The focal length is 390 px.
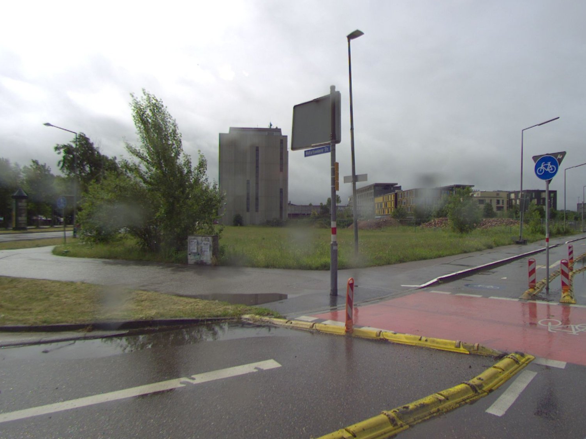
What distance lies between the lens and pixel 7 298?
7923 millimetres

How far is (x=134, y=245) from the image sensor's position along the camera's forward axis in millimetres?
17985

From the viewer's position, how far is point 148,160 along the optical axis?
1542 centimetres

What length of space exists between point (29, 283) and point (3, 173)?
63.3m

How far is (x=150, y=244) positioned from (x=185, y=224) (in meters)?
3.78

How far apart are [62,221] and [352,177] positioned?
1602 centimetres

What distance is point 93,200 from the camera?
1583cm

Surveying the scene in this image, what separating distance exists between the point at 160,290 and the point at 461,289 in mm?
7152

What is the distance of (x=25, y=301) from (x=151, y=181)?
8.25 meters

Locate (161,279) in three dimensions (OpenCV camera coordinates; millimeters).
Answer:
(-3590, 1584, 10809)

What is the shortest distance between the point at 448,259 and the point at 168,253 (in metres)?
11.0

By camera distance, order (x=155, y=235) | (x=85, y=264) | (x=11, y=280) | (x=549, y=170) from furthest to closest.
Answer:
1. (x=155, y=235)
2. (x=85, y=264)
3. (x=11, y=280)
4. (x=549, y=170)

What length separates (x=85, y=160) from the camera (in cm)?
4170

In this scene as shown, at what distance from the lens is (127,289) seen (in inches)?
349

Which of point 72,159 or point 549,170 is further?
point 72,159

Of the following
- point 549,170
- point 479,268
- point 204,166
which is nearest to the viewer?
point 549,170

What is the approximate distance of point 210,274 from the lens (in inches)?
452

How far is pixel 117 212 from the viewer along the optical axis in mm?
16494

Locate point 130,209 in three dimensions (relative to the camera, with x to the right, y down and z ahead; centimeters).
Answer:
(-649, -39, 1577)

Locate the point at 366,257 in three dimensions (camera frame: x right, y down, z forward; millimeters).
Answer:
(2685, 1357, 13998)

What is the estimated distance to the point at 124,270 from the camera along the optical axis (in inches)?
495

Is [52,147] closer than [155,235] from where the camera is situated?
No

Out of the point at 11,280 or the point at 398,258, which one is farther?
the point at 398,258
